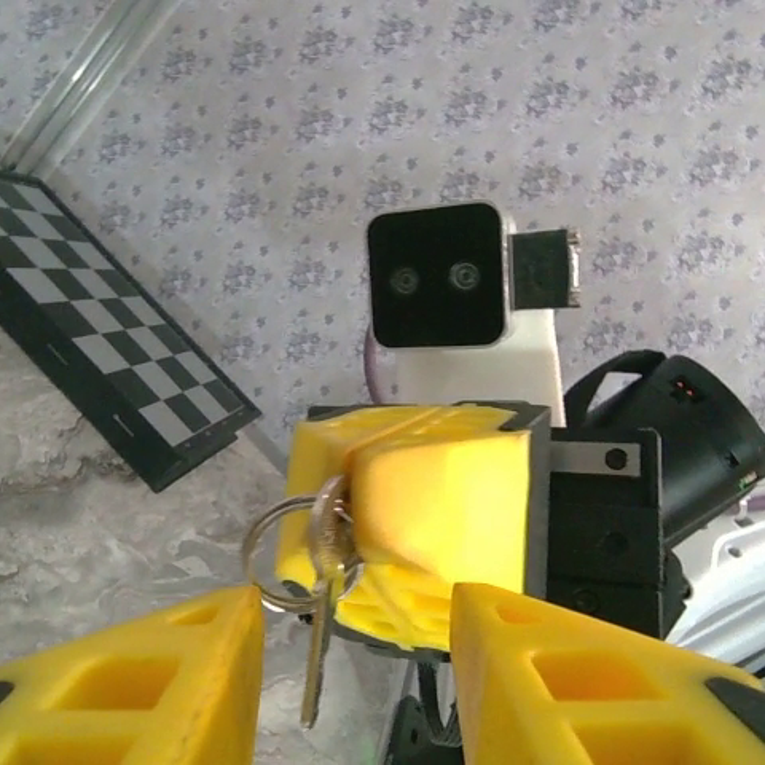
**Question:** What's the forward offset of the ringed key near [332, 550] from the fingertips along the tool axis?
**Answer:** 0.4in

